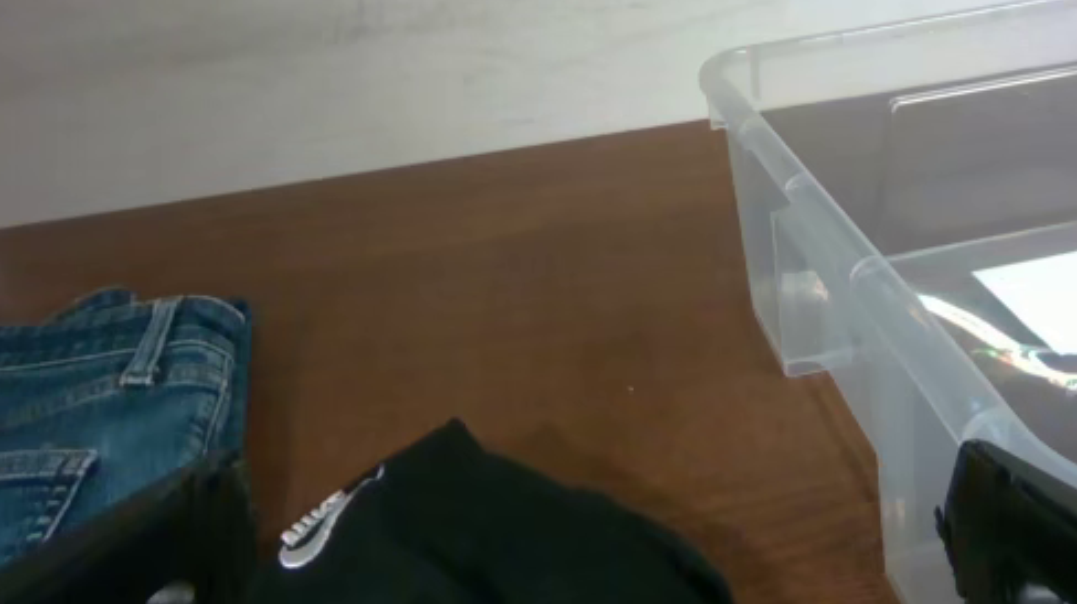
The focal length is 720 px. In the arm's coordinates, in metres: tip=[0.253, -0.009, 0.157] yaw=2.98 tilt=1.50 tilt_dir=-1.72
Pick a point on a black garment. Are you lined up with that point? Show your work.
Black garment: at (464, 541)
Spot straight below the gripper: below the image
Gap right in the image: about -0.064 m
Gap up in the image: about 0.089 m
Image right, in the arm's axes = (cos(yaw), sin(yaw)) = (cos(2.98), sin(2.98)) = (-0.987, 0.161)
Image up, in the arm's axes = (-sin(yaw), cos(yaw)) = (-0.161, -0.987)
Move = gap right * image right + gap up * image up = -0.064 * (-0.987, 0.161) + 0.089 * (-0.161, -0.987) = (0.049, -0.098) m
Target = tip + move = (0.253, -0.009) + (0.049, -0.098) = (0.302, -0.107) m
Length of the move = sqrt(0.049^2 + (-0.098)^2) = 0.110 m
Lined up (within 0.02 m)? 0.110 >= 0.02, so no
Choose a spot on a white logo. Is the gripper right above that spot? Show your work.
White logo: at (307, 536)
Spot straight below the gripper: below the image
Gap right in the image: about -0.113 m
Gap up in the image: about 0.086 m
Image right, in the arm's axes = (cos(yaw), sin(yaw)) = (cos(2.98), sin(2.98)) = (-0.987, 0.161)
Image up, in the arm's axes = (-sin(yaw), cos(yaw)) = (-0.161, -0.987)
Move = gap right * image right + gap up * image up = -0.113 * (-0.987, 0.161) + 0.086 * (-0.161, -0.987) = (0.098, -0.103) m
Target = tip + move = (0.253, -0.009) + (0.098, -0.103) = (0.351, -0.112) m
Length of the move = sqrt(0.098^2 + (-0.103)^2) = 0.142 m
Lined up (within 0.02 m)? 0.142 >= 0.02, so no
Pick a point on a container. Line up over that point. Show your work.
Container: at (1025, 164)
Spot straight below the gripper: below the image
Gap right in the image: about 0.211 m
Gap up in the image: about 0.283 m
Image right, in the arm's axes = (cos(yaw), sin(yaw)) = (cos(2.98), sin(2.98)) = (-0.987, 0.161)
Image up, in the arm's axes = (-sin(yaw), cos(yaw)) = (-0.161, -0.987)
Move = gap right * image right + gap up * image up = 0.211 * (-0.987, 0.161) + 0.283 * (-0.161, -0.987) = (-0.254, -0.245) m
Target = tip + move = (0.253, -0.009) + (-0.254, -0.245) = (-0.001, -0.254) m
Length of the move = sqrt((-0.254)^2 + (-0.245)^2) = 0.353 m
Lined up already (within 0.02 m)? 0.353 >= 0.02, so no
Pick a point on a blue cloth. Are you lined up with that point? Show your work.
Blue cloth: at (58, 408)
Spot straight below the gripper: below the image
Gap right in the image: about -0.274 m
Gap up in the image: about 0.178 m
Image right, in the arm's axes = (cos(yaw), sin(yaw)) = (cos(2.98), sin(2.98)) = (-0.987, 0.161)
Image up, in the arm's axes = (-sin(yaw), cos(yaw)) = (-0.161, -0.987)
Move = gap right * image right + gap up * image up = -0.274 * (-0.987, 0.161) + 0.178 * (-0.161, -0.987) = (0.242, -0.220) m
Target = tip + move = (0.253, -0.009) + (0.242, -0.220) = (0.495, -0.229) m
Length of the move = sqrt(0.242^2 + (-0.220)^2) = 0.327 m
Lined up (within 0.02 m)? 0.327 >= 0.02, so no
